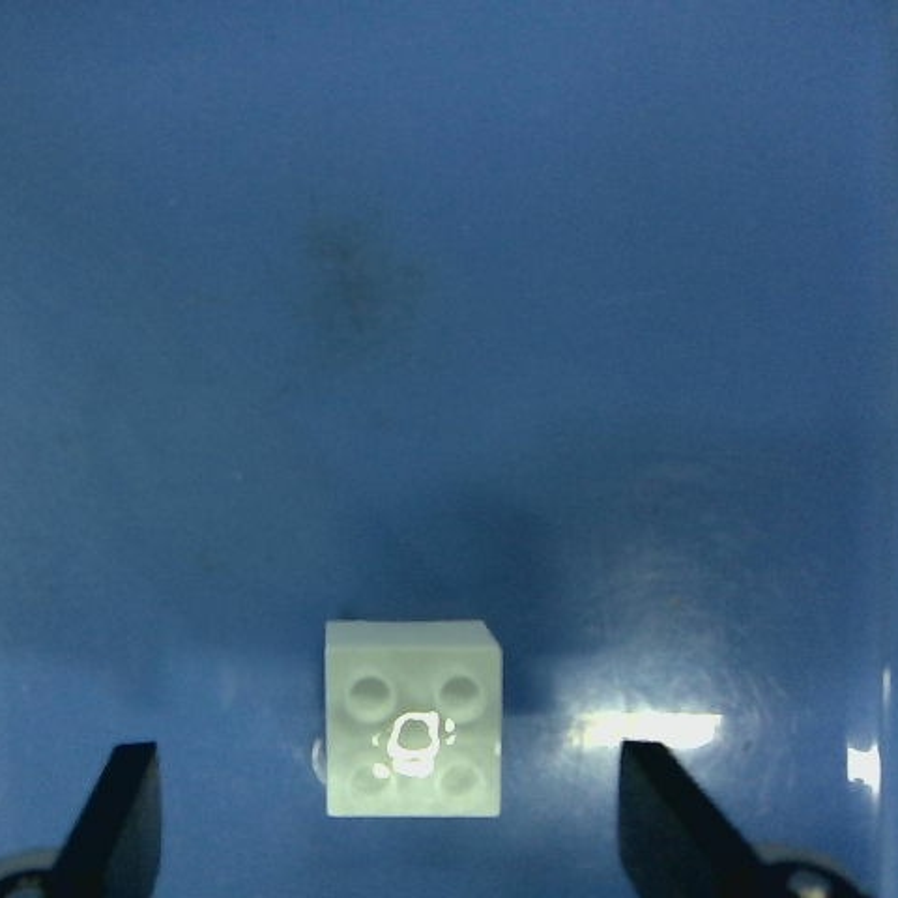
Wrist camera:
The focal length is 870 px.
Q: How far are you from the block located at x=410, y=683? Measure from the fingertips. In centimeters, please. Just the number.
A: 1.5
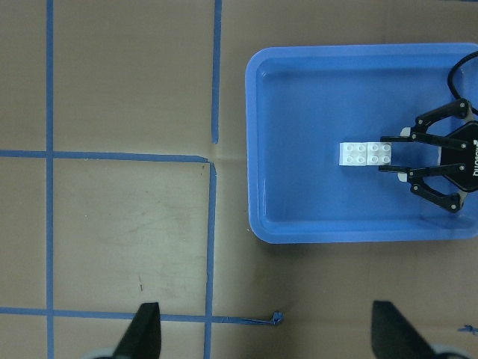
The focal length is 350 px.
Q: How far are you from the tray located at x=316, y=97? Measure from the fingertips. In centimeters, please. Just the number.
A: 38.6
